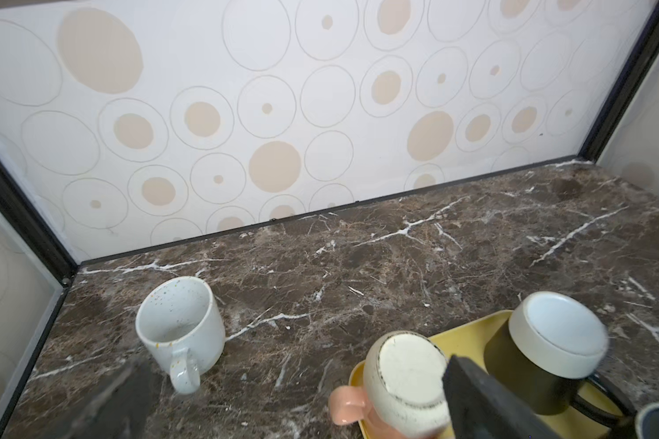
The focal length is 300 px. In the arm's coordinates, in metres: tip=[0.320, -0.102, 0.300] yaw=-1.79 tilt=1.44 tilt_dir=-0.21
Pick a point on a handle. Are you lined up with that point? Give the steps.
Handle: at (184, 372)
Going straight down, the gripper lands: below the image
Error right in the image ≈ -0.133 m
Error up in the image ≈ 0.116 m
Image right, in the arm's axes = (cos(yaw), sin(yaw)) = (cos(-1.79), sin(-1.79)) = (-0.217, -0.976)
Image up, in the arm's axes = (-sin(yaw), cos(yaw)) = (0.976, -0.217)
Move = error right × image right + error up × image up = -0.133 × (-0.217, -0.976) + 0.116 × (0.976, -0.217) = (0.142, 0.105) m
Target = tip + move = (0.320, -0.102) + (0.142, 0.105) = (0.462, 0.003) m
Distance to move = √(0.142² + 0.105²) = 0.177 m
Lined up (within 0.02 m)? 0.177 ≥ 0.02, so no
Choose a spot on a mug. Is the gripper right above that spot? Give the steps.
Mug: at (178, 318)
Going straight down, the gripper lands: below the image
Error right in the image ≈ -0.185 m
Error up in the image ≈ 0.212 m
Image right, in the arm's axes = (cos(yaw), sin(yaw)) = (cos(-1.79), sin(-1.79)) = (-0.217, -0.976)
Image up, in the arm's axes = (-sin(yaw), cos(yaw)) = (0.976, -0.217)
Move = error right × image right + error up × image up = -0.185 × (-0.217, -0.976) + 0.212 × (0.976, -0.217) = (0.247, 0.135) m
Target = tip + move = (0.320, -0.102) + (0.247, 0.135) = (0.567, 0.033) m
Distance to move = √(0.247² + 0.135²) = 0.281 m
Lined up (within 0.02 m)? 0.281 ≥ 0.02, so no
